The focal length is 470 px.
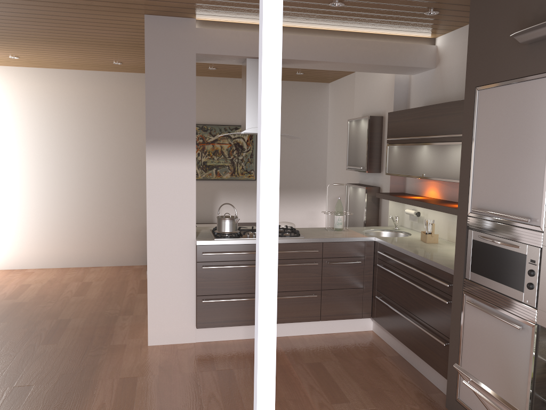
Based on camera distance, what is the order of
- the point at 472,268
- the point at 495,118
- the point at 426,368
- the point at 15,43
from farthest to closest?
the point at 15,43 → the point at 426,368 → the point at 472,268 → the point at 495,118

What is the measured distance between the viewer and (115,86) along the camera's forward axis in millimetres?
6472

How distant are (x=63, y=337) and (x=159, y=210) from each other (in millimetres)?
1465

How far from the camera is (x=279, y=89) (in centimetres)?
59

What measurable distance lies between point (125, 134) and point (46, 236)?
1.76 m

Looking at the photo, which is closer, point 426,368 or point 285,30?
point 426,368

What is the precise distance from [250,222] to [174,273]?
3.16 meters

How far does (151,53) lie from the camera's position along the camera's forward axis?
3.75 m

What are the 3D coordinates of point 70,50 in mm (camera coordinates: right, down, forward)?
(-2203, -1671, 5135)

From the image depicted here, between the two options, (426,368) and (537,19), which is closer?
(537,19)

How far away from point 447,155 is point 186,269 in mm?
2287

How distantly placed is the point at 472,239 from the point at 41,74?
5795 millimetres

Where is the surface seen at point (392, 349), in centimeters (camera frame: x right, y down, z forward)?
(102, 123, 401)

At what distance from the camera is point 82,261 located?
6.63 m

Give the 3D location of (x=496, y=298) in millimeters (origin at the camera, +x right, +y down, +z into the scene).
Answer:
(1242, 518, 2631)

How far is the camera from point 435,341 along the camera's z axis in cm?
330

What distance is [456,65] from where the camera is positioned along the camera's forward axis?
3978 mm

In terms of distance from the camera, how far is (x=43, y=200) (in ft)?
21.1

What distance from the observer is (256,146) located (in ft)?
22.8

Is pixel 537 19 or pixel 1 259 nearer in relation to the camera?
pixel 537 19

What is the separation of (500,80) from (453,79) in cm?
152

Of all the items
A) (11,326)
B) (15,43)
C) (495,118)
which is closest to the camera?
(495,118)

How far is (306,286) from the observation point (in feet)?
13.7
